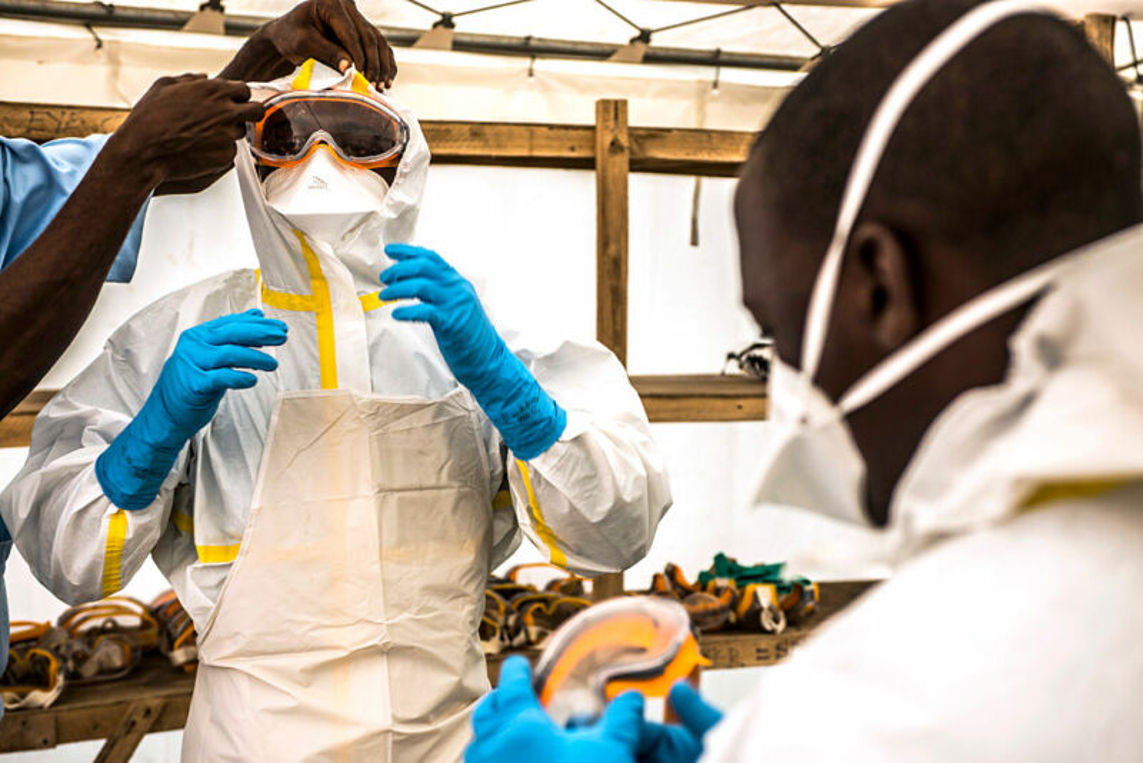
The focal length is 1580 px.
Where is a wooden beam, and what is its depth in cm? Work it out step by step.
Location: (613, 255)
Edges: (609, 597), (613, 100)
Apparent size = sqrt((613 - 609)^2 + (597 - 100)^2) = 497 px
Actual size: about 69.4 cm
Depth = focal length * actual size / apparent size = 1580 * 69.4 / 497 = 220.6 cm
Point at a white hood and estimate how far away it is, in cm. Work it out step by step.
Location: (365, 226)
Edges: (287, 292), (390, 100)
Apparent size = sqrt((390 - 287)^2 + (292 - 100)^2) = 218 px
Actual size: about 24.2 cm
Depth = focal length * actual size / apparent size = 1580 * 24.2 / 218 = 175.4 cm
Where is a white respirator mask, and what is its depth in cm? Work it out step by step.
Location: (325, 196)
Edges: (263, 192), (383, 199)
Apparent size = sqrt((383 - 263)^2 + (199 - 192)^2) = 120 px
Actual size: about 13.1 cm
Depth = focal length * actual size / apparent size = 1580 * 13.1 / 120 = 172.5 cm
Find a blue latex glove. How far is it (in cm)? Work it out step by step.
Location: (473, 347)
Edges: (390, 245), (550, 445)
Apparent size = sqrt((550 - 390)^2 + (445 - 245)^2) = 256 px
Actual size: about 26.7 cm
Depth = focal length * actual size / apparent size = 1580 * 26.7 / 256 = 164.8 cm
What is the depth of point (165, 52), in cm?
263.2
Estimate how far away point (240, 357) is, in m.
1.625
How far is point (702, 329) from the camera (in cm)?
292.7
